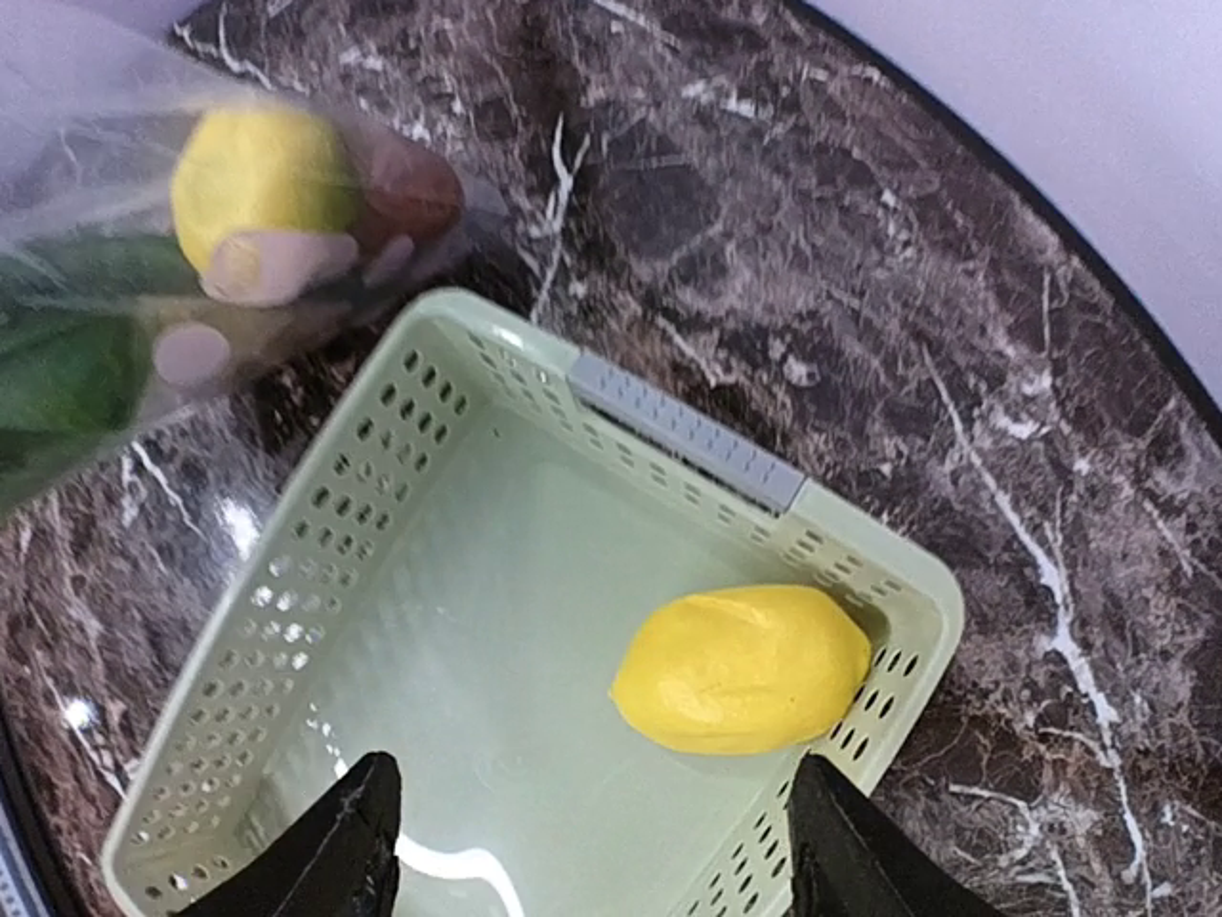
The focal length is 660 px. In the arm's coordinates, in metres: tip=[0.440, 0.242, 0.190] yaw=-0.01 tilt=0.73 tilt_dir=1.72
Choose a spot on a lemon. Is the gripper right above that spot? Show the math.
Lemon: pixel (749, 669)
Spot straight below the gripper: (647, 712)
Gap right in the image ≈ 0.032 m
Gap up in the image ≈ 0.014 m
Image right, in the arm's axes = (cos(yaw), sin(yaw)) = (cos(-0.01), sin(-0.01)) = (1.000, -0.010)
Image up, in the arm's axes = (-sin(yaw), cos(yaw)) = (0.010, 1.000)
Move = gap right × image right + gap up × image up = 0.032 × (1.000, -0.010) + 0.014 × (0.010, 1.000) = (0.032, 0.014) m
New position = tip + move = (0.440, 0.242) + (0.032, 0.014) = (0.472, 0.256) m
Distance to move = √(0.032² + 0.014²) = 0.035 m
Lined up (within 0.02 m)? 0.035 ≥ 0.02, so no
